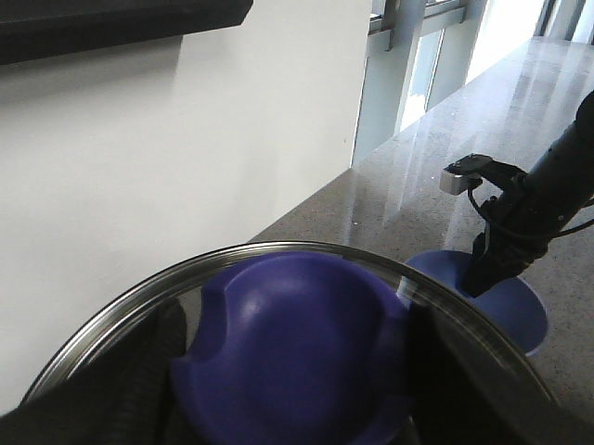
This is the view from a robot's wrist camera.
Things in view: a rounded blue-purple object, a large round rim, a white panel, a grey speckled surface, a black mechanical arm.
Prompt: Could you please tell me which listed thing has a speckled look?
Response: Surface

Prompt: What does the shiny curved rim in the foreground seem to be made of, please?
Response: It seems to be made of metal.

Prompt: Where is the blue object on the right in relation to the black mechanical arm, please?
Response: It is right next to the end of the black arm, on the grey surface.

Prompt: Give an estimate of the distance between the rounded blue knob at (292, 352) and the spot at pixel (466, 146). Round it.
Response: 90 centimetres.

